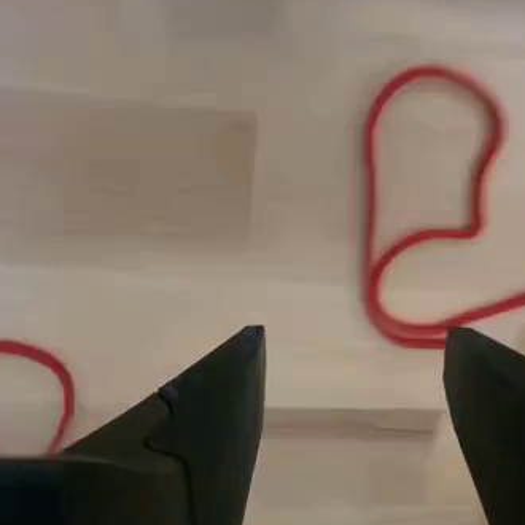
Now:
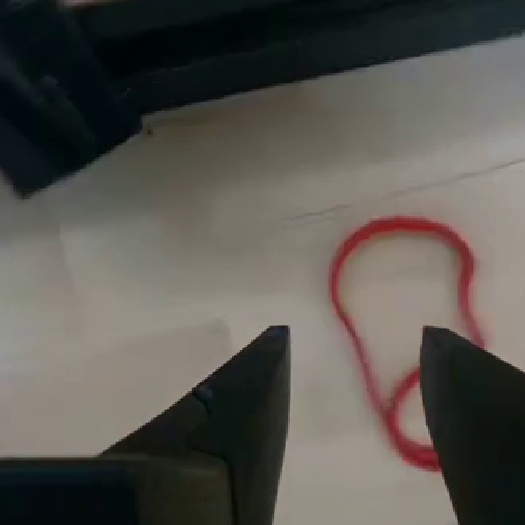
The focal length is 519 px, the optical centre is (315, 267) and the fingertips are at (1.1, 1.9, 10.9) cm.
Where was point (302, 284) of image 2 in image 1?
[344, 104]
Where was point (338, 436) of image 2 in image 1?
[317, 283]
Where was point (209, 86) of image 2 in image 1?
out of view
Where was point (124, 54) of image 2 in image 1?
out of view
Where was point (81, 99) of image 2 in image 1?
out of view
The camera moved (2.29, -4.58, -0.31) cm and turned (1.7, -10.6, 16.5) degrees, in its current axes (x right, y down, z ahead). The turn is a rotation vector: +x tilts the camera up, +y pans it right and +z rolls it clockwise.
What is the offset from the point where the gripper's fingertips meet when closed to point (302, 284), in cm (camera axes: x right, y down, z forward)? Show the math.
Match in image 1: (344, 104)
Lens distortion: small
Without the rotation = (344, 104) rotated by (-1.7, 10.6, -16.5) degrees = (394, 102)
Disparity in y = 102 - 284 = -182 px
Pixels from centre = 102 - 267 = -165 px
Depth = (focal length * move down - pixels from centre * move ahead) / disparity = (519 * (-4.58) - (-165) * (-0.31)) / (-182) = (-2377.02 - 51.15) / (-182) = -2428.17 / (-182) = 13.3 cm
Right of the camera = (x - centre x) * depth / focal length = (302 - 315) * 13.3 / 519 = -0.3 cm
Down from the camera = (y - centre y) * depth / focal length = (284 - 267) * 13.3 / 519 = 0.4 cm
From the fingertips = (right, down, depth) - fingertips = (-0.3, 0.4, 13.3) - (1.1, 1.9, 10.9) = (-1.4, -1.5, 2.4) cm
Between the fingers? no
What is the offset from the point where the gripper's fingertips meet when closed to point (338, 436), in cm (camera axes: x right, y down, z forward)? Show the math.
Match in image 1: (317, 283)
Lens distortion: small
Without the rotation = (317, 283) rotated by (-1.7, 10.6, -16.5) degrees = (420, 284)
Disparity in y = 284 - 436 = -152 px
Pixels from centre = 284 - 267 = 17 px
Depth = (focal length * move down - pixels from centre * move ahead) / disparity = (519 * (-4.58) - 17 * (-0.31)) / (-152) = (-2377.02 - (-5.27)) / (-152) = -2371.75 / (-152) = 15.6 cm
Right of the camera = (x - centre x) * depth / focal length = (338 - 315) * 15.6 / 519 = 0.7 cm
Down from the camera = (y - centre y) * depth / focal length = (436 - 267) * 15.6 / 519 = 5.1 cm
From the fingertips = (right, down, depth) - fingertips = (0.7, 5.1, 15.6) - (1.1, 1.9, 10.9) = (-0.4, 3.2, 4.7) cm
Between the fingers? no
